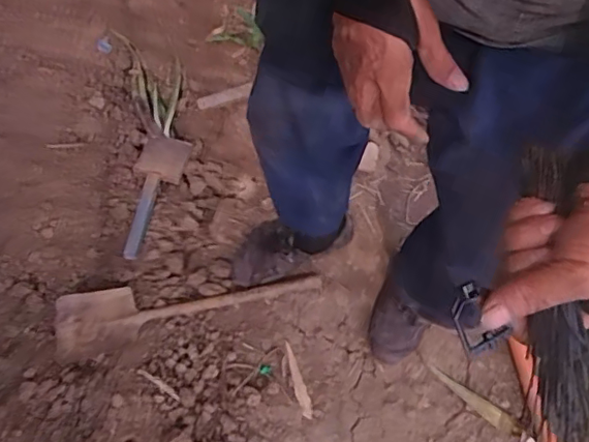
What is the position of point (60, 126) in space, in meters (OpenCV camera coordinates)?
(-0.518, -0.210, 1.318)

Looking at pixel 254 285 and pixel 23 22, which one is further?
pixel 23 22

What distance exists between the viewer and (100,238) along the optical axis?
4.069ft

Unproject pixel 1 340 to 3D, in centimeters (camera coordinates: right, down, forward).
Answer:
(-56.7, 23.0, 117.1)

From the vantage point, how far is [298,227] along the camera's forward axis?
3.452 feet

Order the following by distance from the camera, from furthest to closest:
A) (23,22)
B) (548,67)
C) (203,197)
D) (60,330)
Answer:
(23,22), (203,197), (60,330), (548,67)

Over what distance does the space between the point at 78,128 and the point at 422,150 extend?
768 mm

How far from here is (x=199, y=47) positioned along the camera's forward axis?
55.09 inches

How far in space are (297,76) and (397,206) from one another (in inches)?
25.87

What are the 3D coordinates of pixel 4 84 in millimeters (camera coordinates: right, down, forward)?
(-636, -301, 1309)

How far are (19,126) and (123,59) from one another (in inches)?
11.61

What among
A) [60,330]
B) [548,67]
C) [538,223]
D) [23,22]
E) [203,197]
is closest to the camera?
[538,223]

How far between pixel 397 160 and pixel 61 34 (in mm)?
858

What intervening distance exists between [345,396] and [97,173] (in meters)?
0.710

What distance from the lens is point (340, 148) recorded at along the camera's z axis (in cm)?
72.2

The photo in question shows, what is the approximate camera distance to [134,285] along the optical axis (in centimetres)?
116.2

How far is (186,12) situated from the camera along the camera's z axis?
1413mm

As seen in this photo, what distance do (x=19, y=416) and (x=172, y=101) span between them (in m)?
0.736

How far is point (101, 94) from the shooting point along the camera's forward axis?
1.381 meters

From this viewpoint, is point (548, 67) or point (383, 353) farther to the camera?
point (383, 353)

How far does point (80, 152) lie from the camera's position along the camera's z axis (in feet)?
4.284

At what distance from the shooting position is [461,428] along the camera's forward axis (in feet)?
3.547

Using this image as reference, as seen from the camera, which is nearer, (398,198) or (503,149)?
(503,149)
